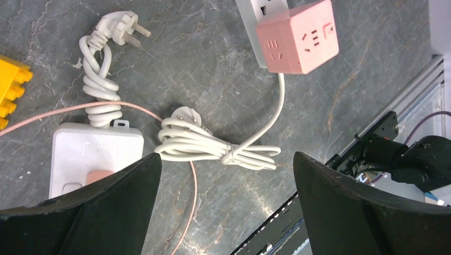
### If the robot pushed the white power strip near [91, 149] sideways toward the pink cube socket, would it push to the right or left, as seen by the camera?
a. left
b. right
b

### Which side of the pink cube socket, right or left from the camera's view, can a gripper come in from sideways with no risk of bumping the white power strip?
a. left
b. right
b

